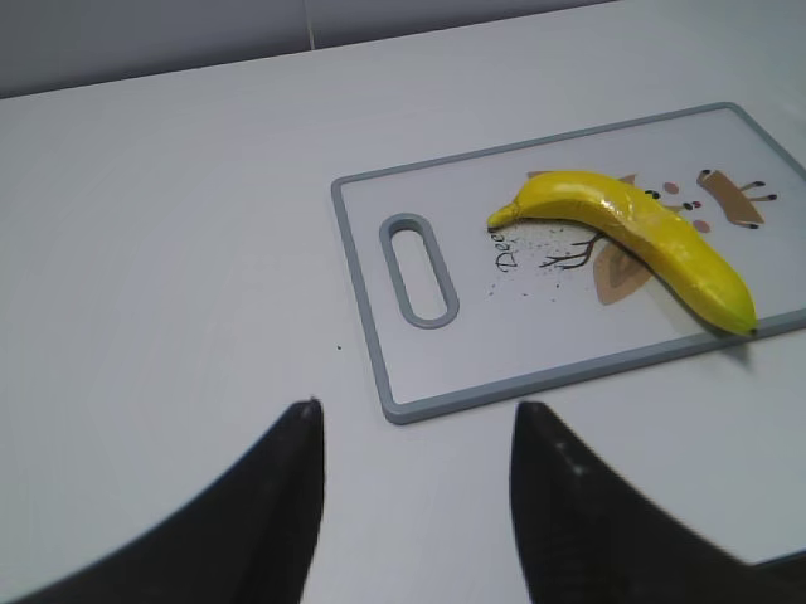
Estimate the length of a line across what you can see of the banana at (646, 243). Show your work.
True size ≈ 16.3 cm
Edge pixels: (521, 189), (745, 286)
Apparent size = sqrt((745 - 521)^2 + (286 - 189)^2) = 244 px
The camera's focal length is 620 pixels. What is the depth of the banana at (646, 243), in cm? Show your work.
Distance from the camera = focal length * true size / apparent size = 620 * 16.3 / 244 = 41.4 cm
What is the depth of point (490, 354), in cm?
39.7
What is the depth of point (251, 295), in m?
0.45
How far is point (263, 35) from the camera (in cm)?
67.8
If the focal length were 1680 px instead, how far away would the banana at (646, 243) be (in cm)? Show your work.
Distance from the camera = focal length * true size / apparent size = 1680 * 16.3 / 244 = 112.2 cm
